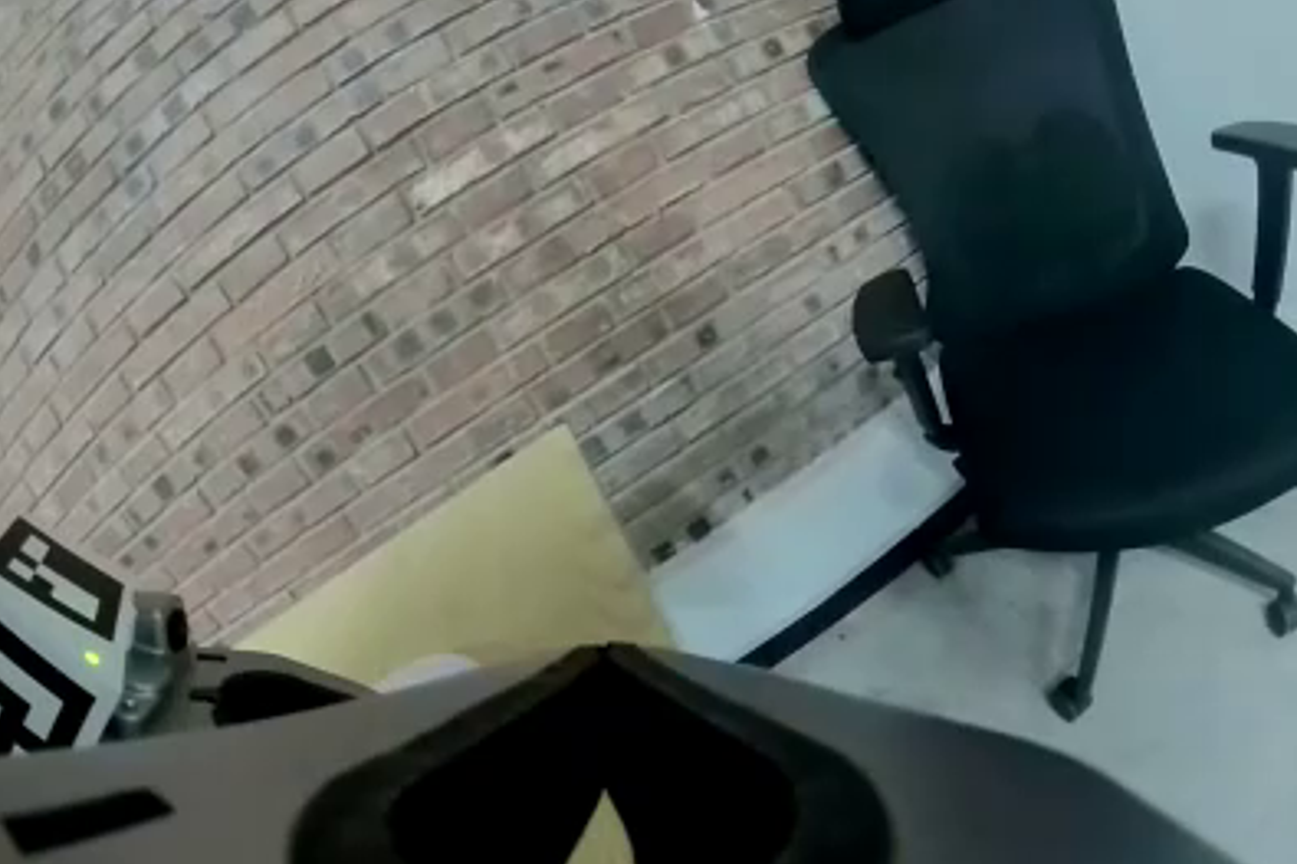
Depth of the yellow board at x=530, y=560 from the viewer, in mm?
It's roughly 349 mm from the lens.
